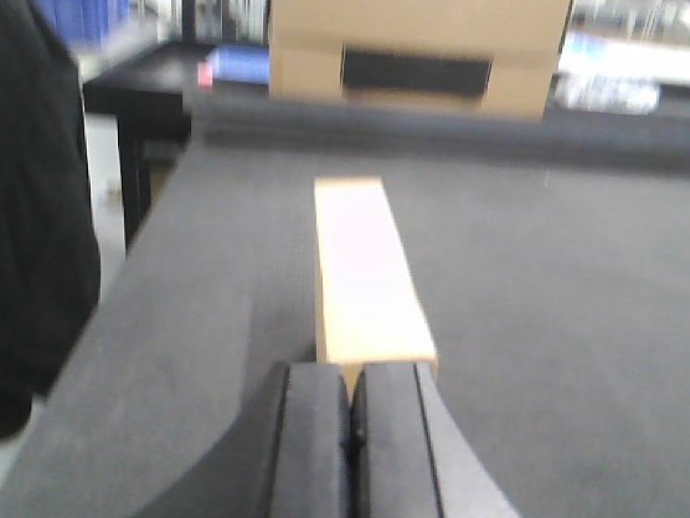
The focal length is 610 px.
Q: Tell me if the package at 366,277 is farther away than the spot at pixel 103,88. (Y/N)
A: N
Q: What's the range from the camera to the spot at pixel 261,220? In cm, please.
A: 75.4cm
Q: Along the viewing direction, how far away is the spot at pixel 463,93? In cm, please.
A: 100.1cm
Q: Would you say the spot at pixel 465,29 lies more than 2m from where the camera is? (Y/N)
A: N
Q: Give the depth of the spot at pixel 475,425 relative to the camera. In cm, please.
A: 47.9cm
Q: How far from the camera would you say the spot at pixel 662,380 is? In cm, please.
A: 55.6cm
